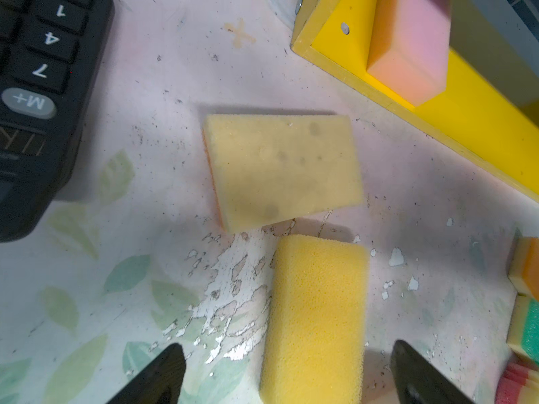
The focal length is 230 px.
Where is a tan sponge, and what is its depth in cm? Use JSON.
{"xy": [282, 167], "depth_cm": 15.7}
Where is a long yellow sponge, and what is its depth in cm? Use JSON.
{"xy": [317, 315], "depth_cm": 15.5}
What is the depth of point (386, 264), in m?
0.222
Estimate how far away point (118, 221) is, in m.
0.134
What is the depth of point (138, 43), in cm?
14.4
